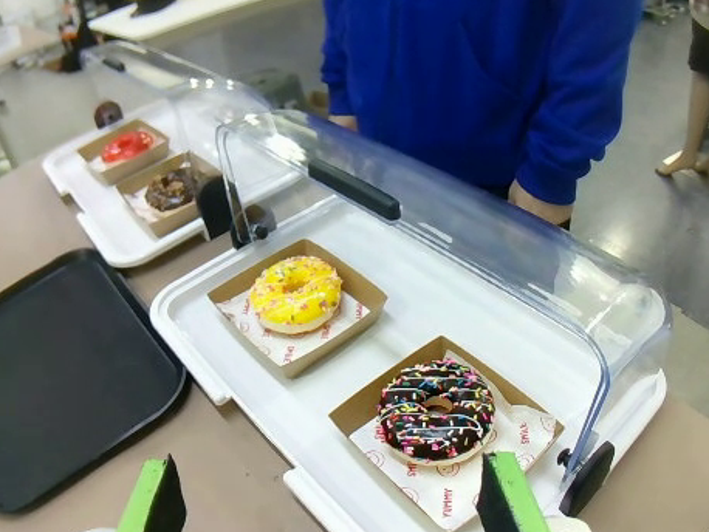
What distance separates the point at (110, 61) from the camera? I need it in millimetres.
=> roughly 716 millimetres
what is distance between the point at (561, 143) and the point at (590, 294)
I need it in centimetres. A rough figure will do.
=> roughly 37 centimetres
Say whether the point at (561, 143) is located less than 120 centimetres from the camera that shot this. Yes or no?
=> yes
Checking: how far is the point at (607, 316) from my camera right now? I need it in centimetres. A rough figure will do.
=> roughly 30 centimetres
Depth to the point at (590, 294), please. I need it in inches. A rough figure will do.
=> roughly 12 inches
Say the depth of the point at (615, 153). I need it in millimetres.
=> roughly 2341 millimetres
